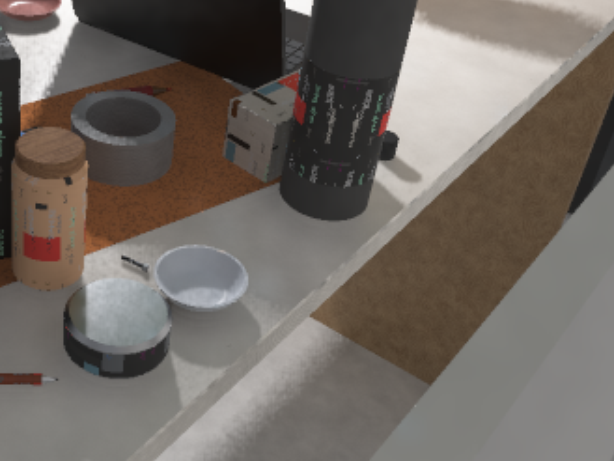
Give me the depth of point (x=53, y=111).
I'd say 40.7 inches.
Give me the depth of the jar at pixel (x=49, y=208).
I'd say 29.6 inches.
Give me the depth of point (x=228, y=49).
I'd say 43.6 inches.
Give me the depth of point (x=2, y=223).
I'd say 31.8 inches.
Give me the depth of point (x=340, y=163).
I'd say 36.1 inches.
